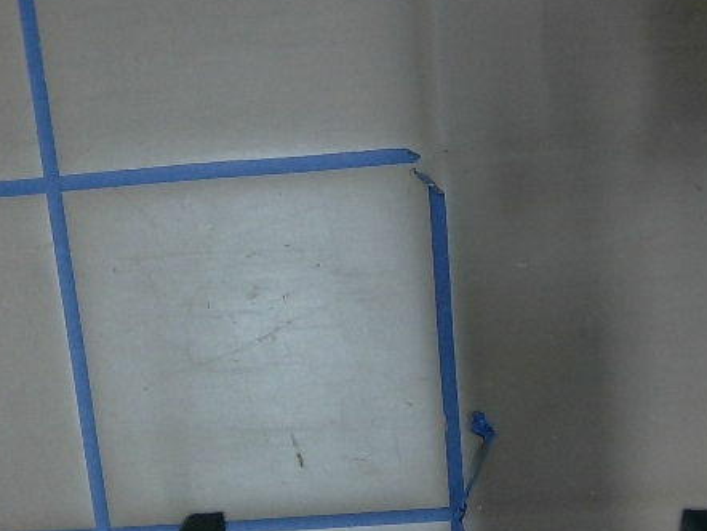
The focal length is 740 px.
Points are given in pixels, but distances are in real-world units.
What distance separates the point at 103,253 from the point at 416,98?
221 mm

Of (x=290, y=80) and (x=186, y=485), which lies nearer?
(x=290, y=80)

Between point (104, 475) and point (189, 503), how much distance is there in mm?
59

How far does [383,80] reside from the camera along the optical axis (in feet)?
1.48

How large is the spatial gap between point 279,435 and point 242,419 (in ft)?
0.09

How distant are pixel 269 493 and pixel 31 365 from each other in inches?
6.98

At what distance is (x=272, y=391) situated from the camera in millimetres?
489

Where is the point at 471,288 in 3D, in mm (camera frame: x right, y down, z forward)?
(75, 15, 467)

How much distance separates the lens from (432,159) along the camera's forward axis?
455 millimetres

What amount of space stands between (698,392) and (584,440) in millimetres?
79

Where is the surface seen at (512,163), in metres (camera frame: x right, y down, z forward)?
(0.098, -0.063, 0.451)

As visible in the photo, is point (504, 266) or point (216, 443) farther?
point (216, 443)

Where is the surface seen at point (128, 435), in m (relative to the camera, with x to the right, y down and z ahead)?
(-0.148, 0.113, 0.503)

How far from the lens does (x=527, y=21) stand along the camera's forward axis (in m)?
0.44

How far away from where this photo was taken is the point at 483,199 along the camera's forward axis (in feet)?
1.50

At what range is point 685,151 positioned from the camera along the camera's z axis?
1.446 feet

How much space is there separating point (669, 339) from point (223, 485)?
307 millimetres

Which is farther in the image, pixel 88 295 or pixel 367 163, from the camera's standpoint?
pixel 88 295

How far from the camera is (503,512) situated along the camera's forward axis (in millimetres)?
490

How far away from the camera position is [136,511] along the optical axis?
1.678ft

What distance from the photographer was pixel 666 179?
0.45 metres
